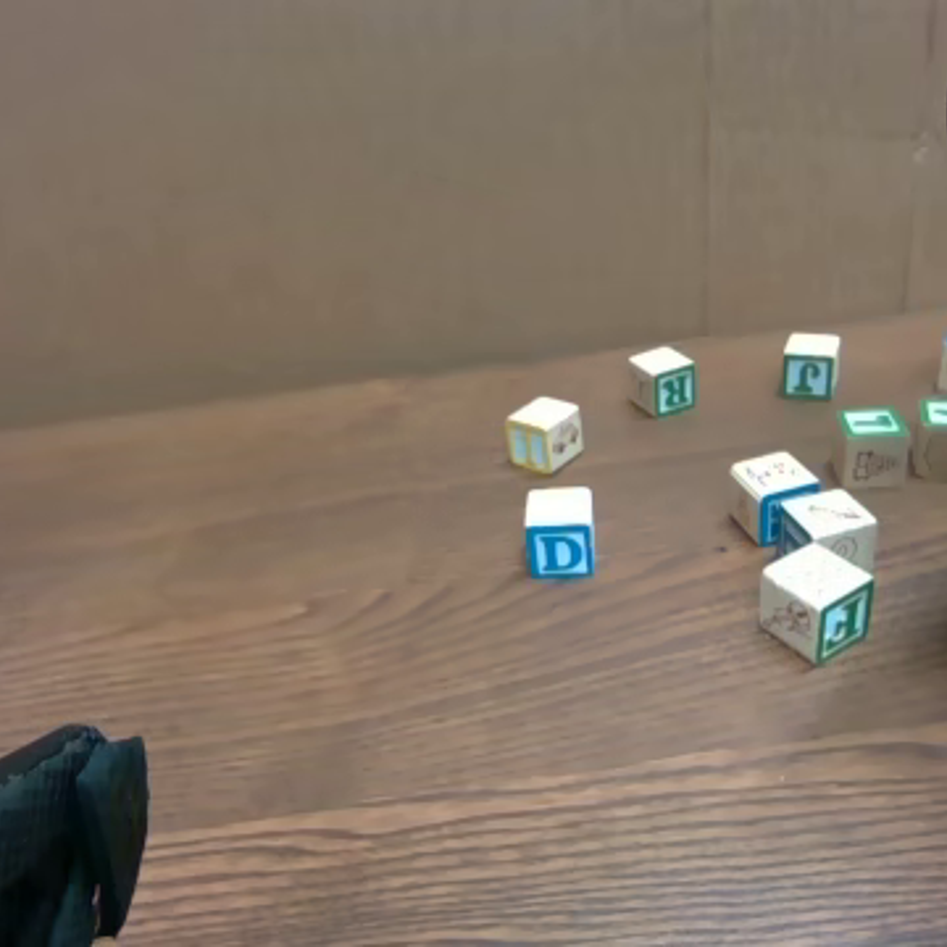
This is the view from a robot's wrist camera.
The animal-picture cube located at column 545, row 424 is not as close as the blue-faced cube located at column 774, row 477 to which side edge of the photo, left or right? Right
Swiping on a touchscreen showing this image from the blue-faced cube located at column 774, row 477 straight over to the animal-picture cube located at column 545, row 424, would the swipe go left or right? Left
